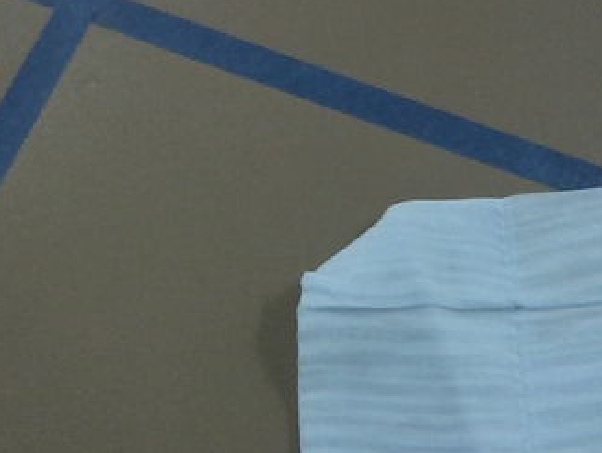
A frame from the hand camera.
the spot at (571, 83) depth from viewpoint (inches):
8.4
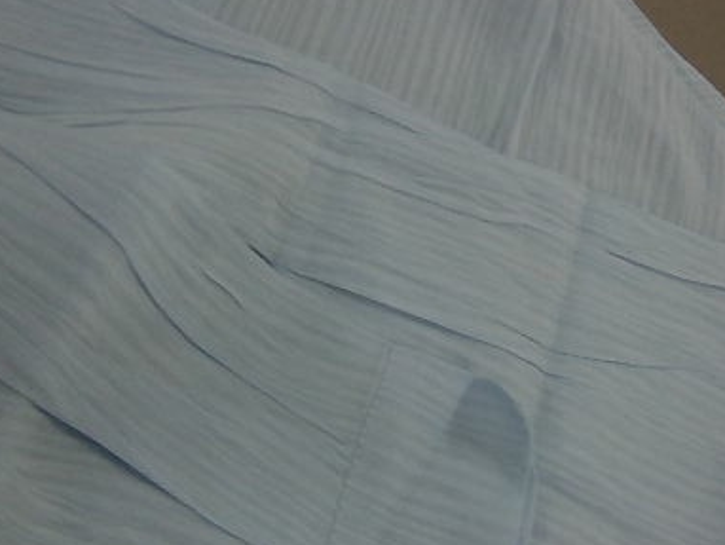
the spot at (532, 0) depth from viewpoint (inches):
12.4
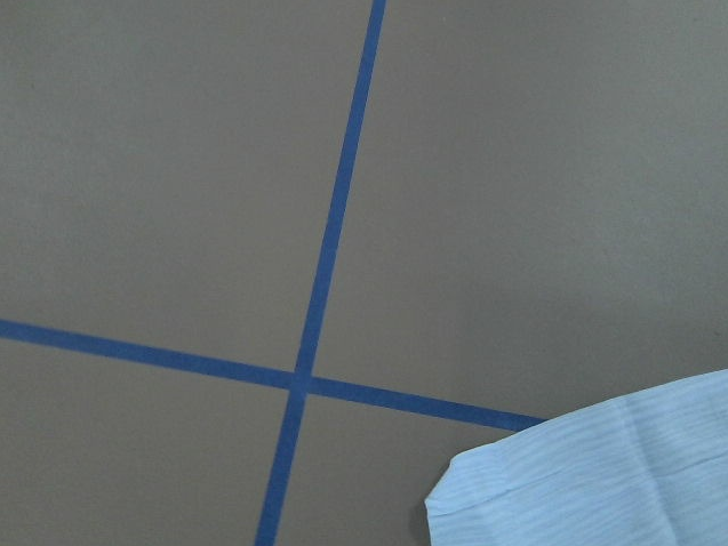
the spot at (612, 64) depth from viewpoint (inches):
16.3
